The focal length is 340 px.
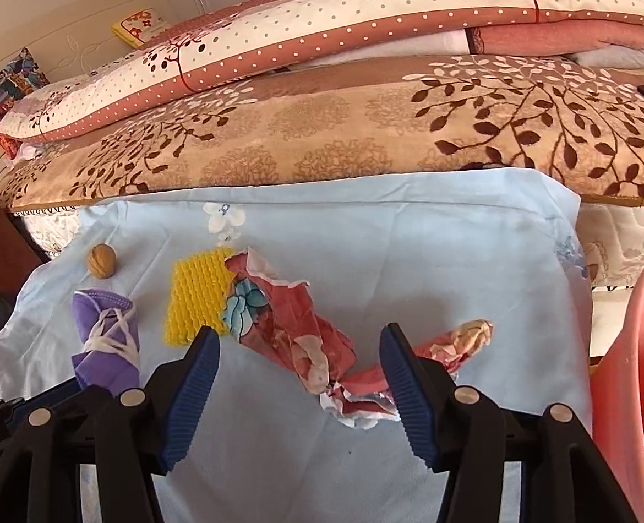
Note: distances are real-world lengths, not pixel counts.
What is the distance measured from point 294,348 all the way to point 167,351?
0.402 ft

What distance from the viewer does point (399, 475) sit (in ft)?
0.451

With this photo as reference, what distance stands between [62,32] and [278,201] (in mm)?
1777

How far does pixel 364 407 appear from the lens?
15.8cm

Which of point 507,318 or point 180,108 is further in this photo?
point 180,108

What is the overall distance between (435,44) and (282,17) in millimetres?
242

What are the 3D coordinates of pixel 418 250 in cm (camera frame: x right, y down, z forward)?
(6.5, -0.7, 22.3)

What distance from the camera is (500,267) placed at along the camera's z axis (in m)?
0.197

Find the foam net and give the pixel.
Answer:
(197,297)

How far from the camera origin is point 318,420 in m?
0.167

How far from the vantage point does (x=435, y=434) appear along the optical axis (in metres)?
0.070

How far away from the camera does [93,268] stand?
272 mm

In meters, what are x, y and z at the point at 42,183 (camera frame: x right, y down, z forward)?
(-0.659, -0.178, 0.586)

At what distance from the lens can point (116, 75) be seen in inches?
22.90

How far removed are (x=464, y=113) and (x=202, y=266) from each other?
0.294 m

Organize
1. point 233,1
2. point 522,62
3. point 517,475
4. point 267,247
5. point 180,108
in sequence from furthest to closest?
point 233,1
point 180,108
point 522,62
point 267,247
point 517,475

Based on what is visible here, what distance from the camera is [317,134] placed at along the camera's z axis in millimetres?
353

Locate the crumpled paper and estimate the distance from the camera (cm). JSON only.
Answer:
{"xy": [299, 341], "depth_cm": 14.3}

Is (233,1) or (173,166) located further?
(233,1)
